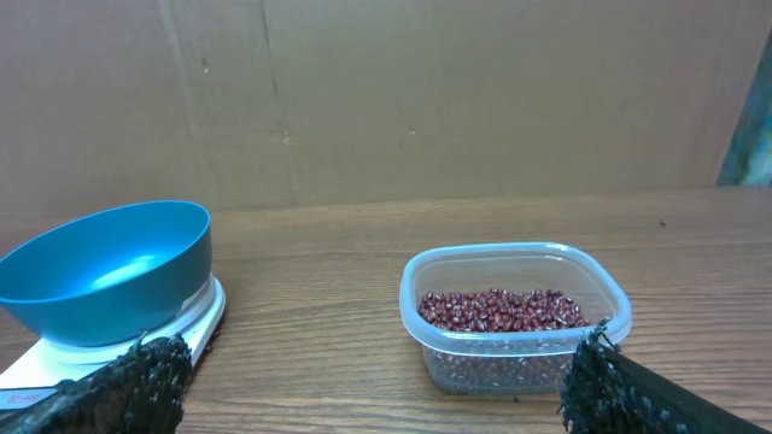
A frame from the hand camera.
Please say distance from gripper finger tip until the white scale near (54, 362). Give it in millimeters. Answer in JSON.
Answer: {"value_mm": 365}
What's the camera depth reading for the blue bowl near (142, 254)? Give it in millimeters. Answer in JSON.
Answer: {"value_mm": 415}
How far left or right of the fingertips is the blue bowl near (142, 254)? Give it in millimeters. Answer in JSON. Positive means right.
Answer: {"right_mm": -258}
